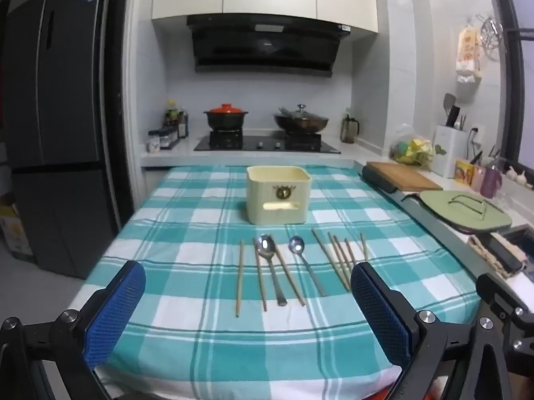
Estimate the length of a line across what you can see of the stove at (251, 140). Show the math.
True size ~ 70.4 cm
Opposite edges: (201, 140), (325, 142)
Size in pixels = sqrt((325 - 201)**2 + (142 - 140)**2) = 124 px
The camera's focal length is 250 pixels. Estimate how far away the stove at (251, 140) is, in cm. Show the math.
Depth = focal length * true size / size in pixels = 250 * 70.4 / 124 = 141.9 cm
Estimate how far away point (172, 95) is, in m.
1.494
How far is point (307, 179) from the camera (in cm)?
64.8
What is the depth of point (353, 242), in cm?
55.8
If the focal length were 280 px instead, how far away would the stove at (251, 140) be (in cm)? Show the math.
Depth = focal length * true size / size in pixels = 280 * 70.4 / 124 = 159.0 cm
